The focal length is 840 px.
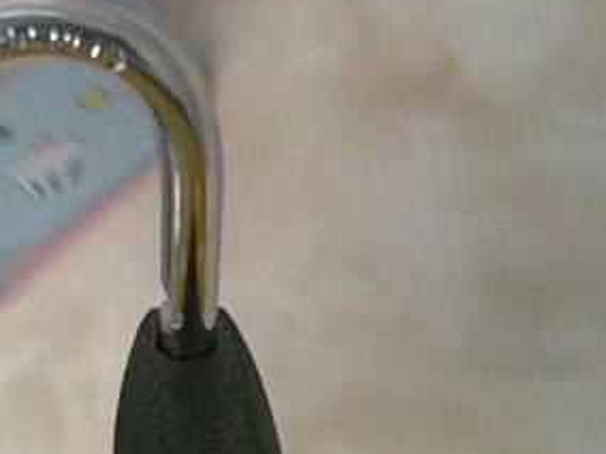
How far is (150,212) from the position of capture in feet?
0.633

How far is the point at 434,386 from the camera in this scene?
0.544 feet

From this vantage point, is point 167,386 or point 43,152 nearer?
point 167,386

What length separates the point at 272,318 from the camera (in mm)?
178

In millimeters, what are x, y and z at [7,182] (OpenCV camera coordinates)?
(-60, -9, 163)

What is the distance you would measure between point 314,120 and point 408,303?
45 millimetres

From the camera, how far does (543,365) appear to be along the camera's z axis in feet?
0.527

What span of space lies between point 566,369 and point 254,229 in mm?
67

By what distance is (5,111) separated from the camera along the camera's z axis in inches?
5.71

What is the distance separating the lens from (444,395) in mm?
165

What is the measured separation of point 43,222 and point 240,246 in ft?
0.148

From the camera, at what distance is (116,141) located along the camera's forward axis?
0.175 m

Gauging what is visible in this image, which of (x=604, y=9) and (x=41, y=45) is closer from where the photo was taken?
(x=41, y=45)

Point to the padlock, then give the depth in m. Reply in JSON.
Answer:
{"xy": [199, 425], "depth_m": 0.078}

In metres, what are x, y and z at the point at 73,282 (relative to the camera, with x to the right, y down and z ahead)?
(-0.055, 0.013, 0.195)

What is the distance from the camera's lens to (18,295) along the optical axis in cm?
19.9

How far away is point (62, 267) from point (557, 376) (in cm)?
11.1

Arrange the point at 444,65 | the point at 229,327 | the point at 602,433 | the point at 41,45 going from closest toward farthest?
1. the point at 41,45
2. the point at 229,327
3. the point at 602,433
4. the point at 444,65
